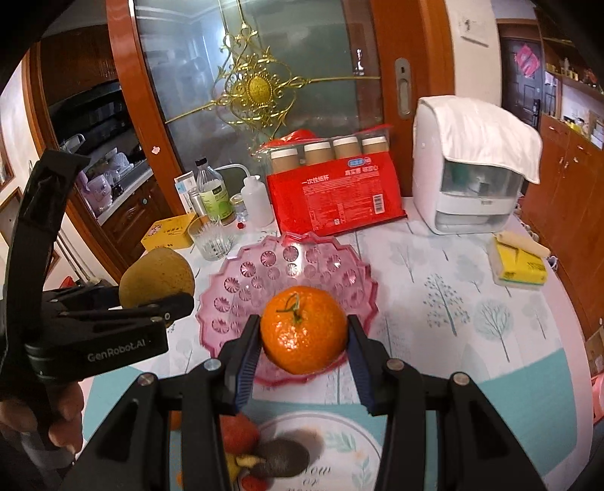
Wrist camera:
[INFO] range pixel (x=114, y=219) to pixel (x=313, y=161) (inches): 53.3
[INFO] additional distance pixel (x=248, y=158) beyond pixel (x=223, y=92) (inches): 5.8
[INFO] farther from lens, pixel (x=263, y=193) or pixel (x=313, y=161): pixel (x=263, y=193)
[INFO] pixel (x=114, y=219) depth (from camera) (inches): 42.0
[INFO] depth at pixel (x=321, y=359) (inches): 3.8
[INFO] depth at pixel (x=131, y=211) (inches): 47.7
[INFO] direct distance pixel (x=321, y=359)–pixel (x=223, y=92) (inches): 25.1
